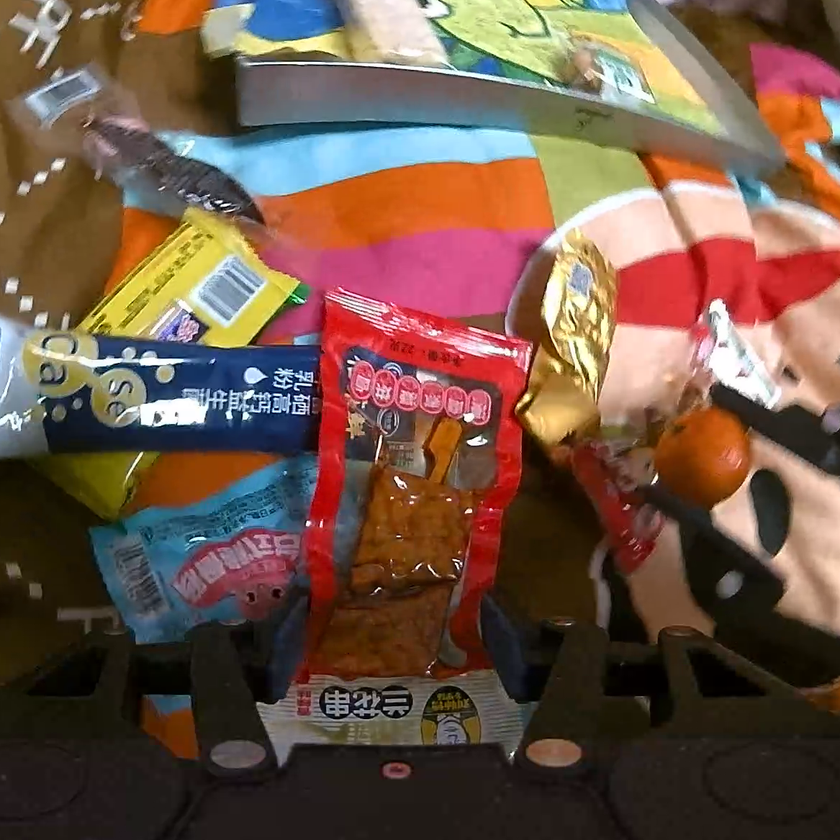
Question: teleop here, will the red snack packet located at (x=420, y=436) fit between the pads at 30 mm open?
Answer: Nope

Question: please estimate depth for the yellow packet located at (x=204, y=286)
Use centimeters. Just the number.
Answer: 16.6

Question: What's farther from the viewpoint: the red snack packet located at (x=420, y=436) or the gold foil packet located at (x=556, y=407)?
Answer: gold foil packet

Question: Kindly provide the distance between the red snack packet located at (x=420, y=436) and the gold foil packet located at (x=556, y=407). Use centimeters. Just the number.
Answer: 6.5

